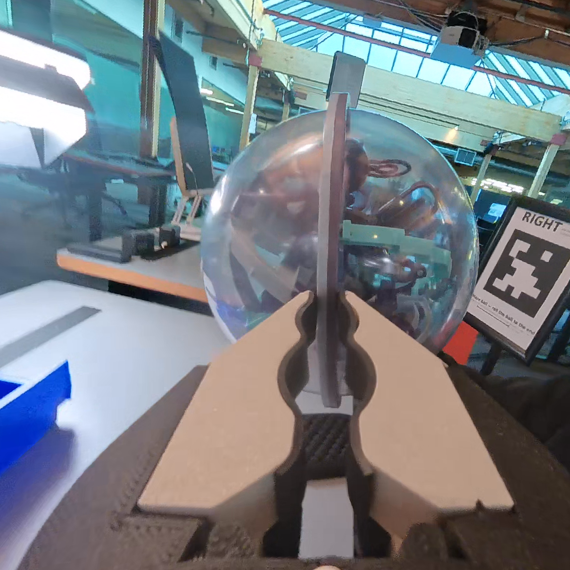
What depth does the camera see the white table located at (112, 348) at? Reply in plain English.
0.75 m or so.
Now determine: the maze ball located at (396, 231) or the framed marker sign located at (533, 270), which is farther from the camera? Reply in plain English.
The framed marker sign, it's more distant.
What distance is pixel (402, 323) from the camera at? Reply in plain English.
Roughly 0.16 m from the viewpoint.
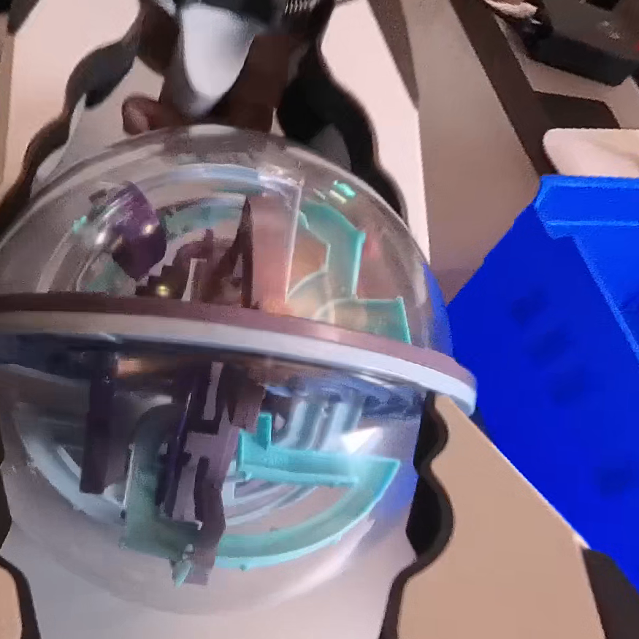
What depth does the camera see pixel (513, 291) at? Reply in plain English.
0.34 m or so.
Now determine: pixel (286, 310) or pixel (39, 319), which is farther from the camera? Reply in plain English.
Pixel (286, 310), it's more distant.
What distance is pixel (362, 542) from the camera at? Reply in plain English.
Roughly 0.15 m from the viewpoint.
